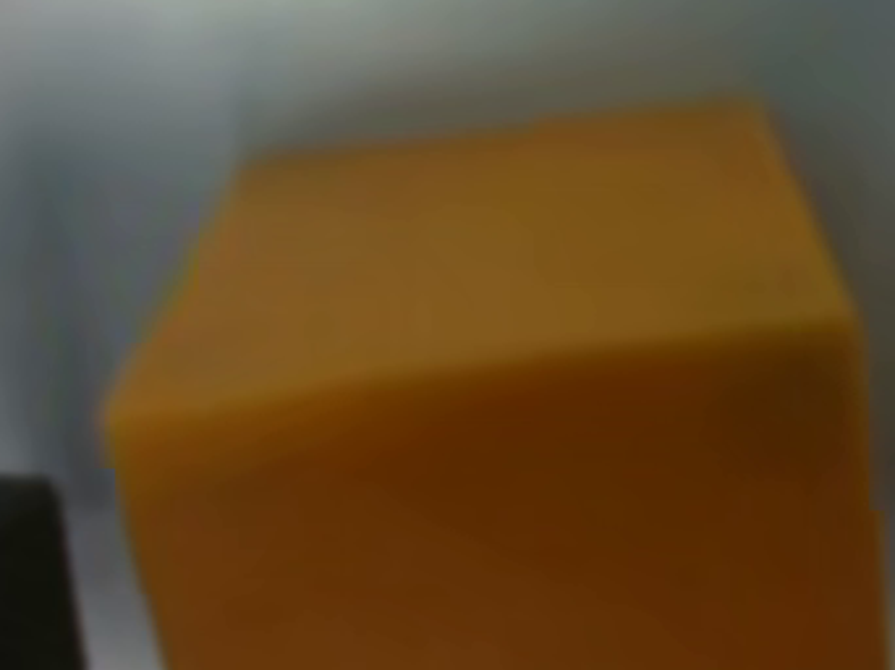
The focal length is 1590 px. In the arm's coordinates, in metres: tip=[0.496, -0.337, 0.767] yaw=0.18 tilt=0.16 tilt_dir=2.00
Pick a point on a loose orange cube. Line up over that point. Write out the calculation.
Loose orange cube: at (511, 422)
Going straight down, the gripper lands at: (572, 532)
Error right in the picture: about -0.004 m
Error up in the picture: about 0.021 m
Picture right, in the arm's axes = (cos(yaw), sin(yaw)) = (cos(0.18), sin(0.18)) = (0.984, 0.179)
Picture up, in the arm's axes = (-sin(yaw), cos(yaw)) = (-0.179, 0.984)
Move = error right * picture right + error up * picture up = -0.004 * (0.984, 0.179) + 0.021 * (-0.179, 0.984) = (-0.008, 0.020) m
New position = tip + move = (0.496, -0.337) + (-0.008, 0.020) = (0.488, -0.317) m
Length of the move = sqrt((-0.008)^2 + 0.020^2) = 0.022 m
Already lined up (within 0.02 m)? 0.022 >= 0.02, so no
